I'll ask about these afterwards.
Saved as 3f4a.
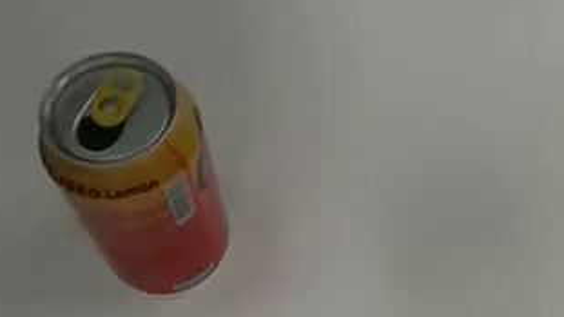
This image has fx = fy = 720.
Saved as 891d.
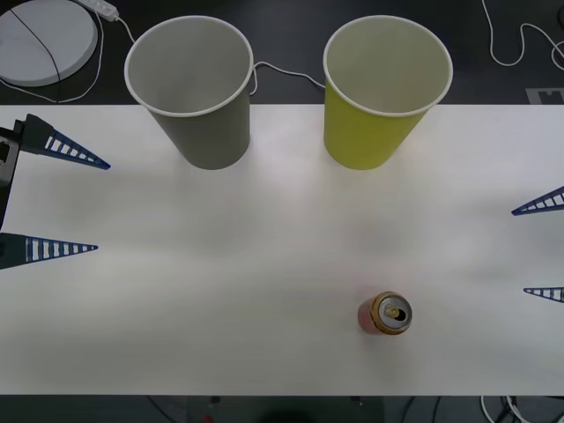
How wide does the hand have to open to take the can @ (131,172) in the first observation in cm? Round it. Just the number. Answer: 6
